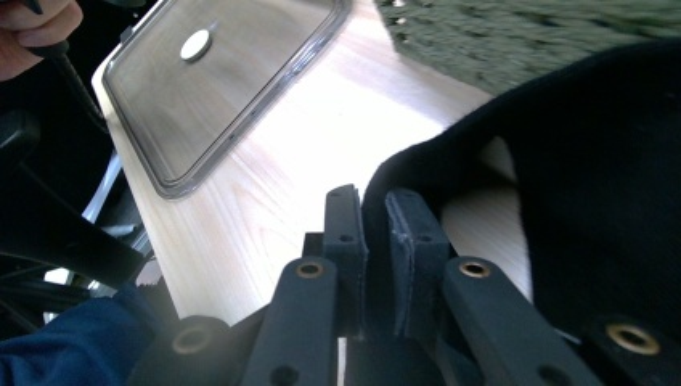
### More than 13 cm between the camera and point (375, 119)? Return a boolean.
true

